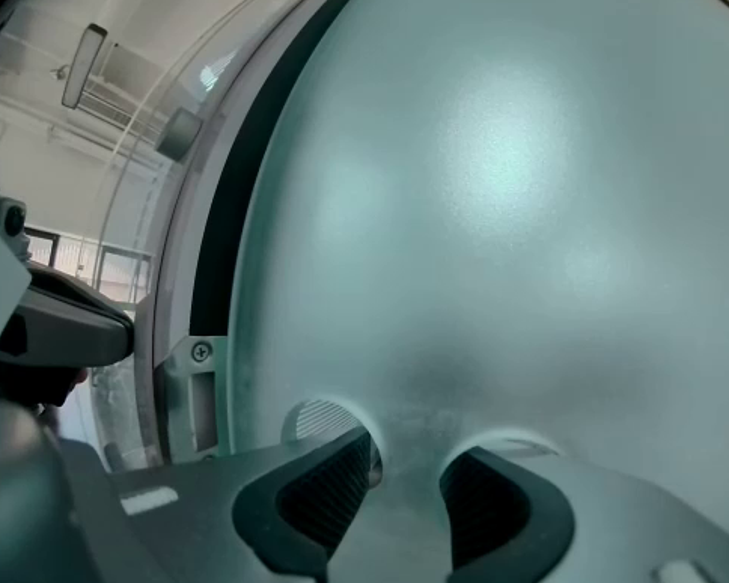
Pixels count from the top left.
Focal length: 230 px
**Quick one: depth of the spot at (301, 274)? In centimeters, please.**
12.1

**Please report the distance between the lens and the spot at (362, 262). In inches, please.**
4.3

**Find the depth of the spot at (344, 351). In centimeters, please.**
10.8

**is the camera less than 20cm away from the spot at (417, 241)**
yes

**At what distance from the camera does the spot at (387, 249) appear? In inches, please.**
4.2

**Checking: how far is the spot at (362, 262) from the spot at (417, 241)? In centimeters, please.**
2.8

